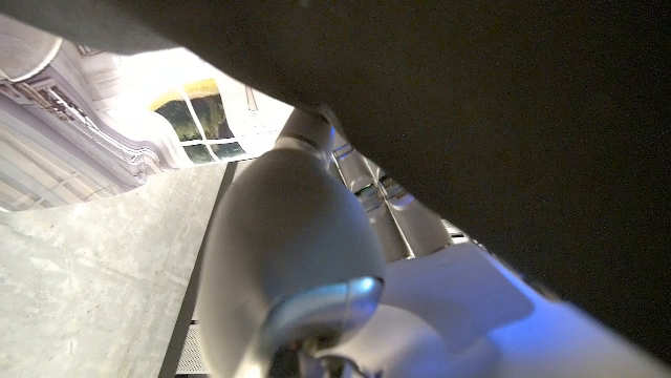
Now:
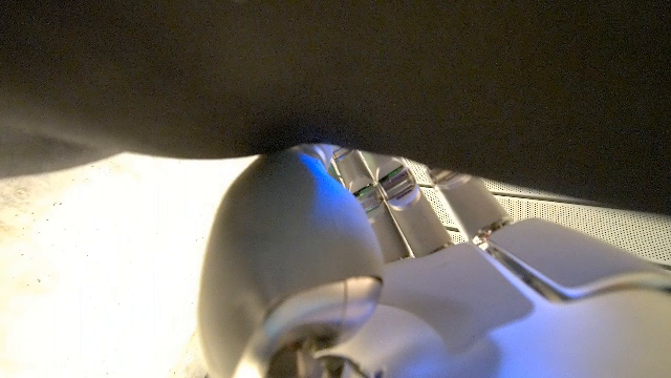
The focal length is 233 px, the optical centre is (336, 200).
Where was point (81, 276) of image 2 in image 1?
out of view
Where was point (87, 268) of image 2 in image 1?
out of view
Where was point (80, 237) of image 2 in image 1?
out of view
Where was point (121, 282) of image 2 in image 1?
out of view
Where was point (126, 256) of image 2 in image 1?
out of view
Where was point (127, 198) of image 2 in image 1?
out of view
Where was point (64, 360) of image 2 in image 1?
out of view
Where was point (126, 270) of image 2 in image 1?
out of view
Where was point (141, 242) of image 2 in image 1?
out of view
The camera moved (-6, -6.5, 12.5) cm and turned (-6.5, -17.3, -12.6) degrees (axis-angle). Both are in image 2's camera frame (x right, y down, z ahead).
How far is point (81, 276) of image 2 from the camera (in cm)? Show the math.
Same point in image 1: out of view, so can't triangulate
Estimated depth ~ 64.8 cm
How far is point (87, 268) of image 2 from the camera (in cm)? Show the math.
Same point in image 1: out of view, so can't triangulate
Estimated depth ~ 65.7 cm
